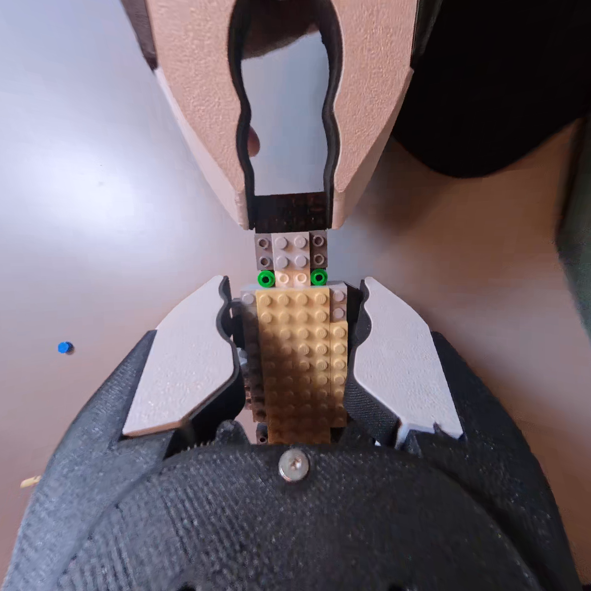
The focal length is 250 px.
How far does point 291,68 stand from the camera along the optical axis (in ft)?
0.58

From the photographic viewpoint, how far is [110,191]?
182 mm

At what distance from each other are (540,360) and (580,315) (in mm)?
38

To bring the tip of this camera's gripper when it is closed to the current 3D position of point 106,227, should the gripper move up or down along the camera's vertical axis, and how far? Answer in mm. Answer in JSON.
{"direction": "up", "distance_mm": 40}

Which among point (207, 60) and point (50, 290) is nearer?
point (207, 60)

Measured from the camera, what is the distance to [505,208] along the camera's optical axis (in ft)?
0.53

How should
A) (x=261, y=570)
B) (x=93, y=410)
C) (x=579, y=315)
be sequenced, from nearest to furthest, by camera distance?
(x=261, y=570), (x=93, y=410), (x=579, y=315)

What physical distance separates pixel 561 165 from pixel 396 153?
4.14 inches

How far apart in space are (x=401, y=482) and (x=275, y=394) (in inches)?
2.97

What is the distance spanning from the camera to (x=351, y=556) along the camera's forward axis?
0.04m

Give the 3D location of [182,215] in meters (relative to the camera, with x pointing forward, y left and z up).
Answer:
(0.178, 0.081, 0.057)

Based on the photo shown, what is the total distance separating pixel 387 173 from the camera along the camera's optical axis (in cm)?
16.9

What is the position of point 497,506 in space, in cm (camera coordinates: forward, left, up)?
(4.8, -3.9, -4.1)

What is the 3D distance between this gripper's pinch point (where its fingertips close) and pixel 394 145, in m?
0.12

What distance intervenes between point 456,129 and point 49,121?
0.949ft

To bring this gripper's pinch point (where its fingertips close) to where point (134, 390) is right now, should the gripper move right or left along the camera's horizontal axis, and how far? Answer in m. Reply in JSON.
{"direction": "left", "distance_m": 0.044}

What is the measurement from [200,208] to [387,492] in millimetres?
185

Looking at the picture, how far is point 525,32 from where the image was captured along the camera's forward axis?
0.15 metres

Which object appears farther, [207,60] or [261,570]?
[207,60]

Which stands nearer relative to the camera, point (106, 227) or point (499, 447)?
point (499, 447)

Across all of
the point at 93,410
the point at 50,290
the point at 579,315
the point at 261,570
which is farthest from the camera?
the point at 50,290

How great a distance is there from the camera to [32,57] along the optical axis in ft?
0.63

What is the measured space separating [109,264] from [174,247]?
0.163 feet

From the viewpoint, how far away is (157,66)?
0.07 meters

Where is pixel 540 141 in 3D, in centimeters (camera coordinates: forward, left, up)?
(15.4, -15.2, 9.6)

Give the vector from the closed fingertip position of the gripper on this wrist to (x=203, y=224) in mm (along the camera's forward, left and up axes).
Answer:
(32, 65, 41)

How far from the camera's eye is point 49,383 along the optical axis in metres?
0.18
